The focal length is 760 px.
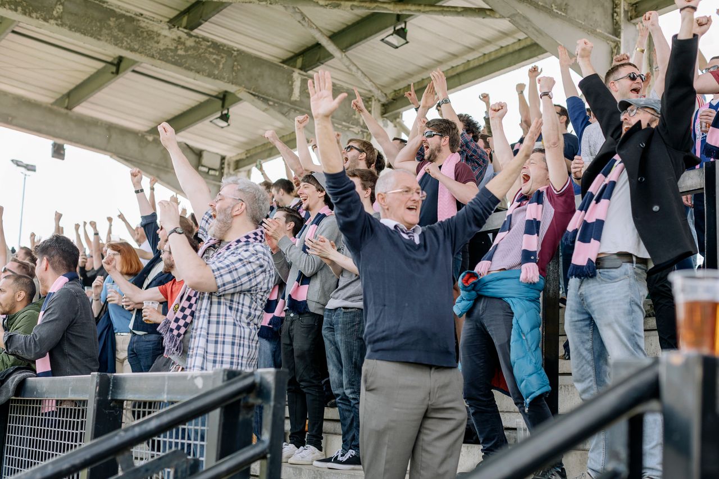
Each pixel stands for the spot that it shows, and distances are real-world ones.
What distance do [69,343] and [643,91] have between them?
4150 mm

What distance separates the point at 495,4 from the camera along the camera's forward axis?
7.84 meters

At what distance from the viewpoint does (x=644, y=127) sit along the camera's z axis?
3.55 metres

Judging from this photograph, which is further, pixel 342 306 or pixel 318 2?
pixel 318 2

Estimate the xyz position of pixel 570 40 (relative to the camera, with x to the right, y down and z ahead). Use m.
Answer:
(2.18, -2.06, 7.88)

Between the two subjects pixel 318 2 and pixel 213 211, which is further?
pixel 318 2

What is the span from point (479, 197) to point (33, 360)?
8.84 feet

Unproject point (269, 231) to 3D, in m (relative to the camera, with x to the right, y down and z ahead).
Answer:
(-0.52, -0.05, 4.41)

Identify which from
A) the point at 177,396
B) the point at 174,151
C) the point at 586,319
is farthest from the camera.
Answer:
the point at 174,151

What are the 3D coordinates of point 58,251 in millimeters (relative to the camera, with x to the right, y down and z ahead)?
(-1887, 74, 4785)

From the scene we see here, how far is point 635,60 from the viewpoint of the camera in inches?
204

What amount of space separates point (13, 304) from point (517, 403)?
330cm

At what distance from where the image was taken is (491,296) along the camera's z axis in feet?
12.5

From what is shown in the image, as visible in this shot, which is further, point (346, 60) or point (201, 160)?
point (201, 160)

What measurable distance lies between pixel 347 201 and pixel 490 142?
3.57 metres

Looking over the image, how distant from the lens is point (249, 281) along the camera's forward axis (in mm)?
3590

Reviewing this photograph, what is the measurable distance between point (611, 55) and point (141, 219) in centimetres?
522

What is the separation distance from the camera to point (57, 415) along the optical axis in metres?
3.22

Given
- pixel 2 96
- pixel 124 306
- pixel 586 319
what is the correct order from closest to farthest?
pixel 586 319 < pixel 124 306 < pixel 2 96

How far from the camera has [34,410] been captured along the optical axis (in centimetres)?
343

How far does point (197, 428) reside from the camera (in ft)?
7.43

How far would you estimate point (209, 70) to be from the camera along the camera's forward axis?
10688 millimetres

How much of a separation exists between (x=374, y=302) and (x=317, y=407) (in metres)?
1.74
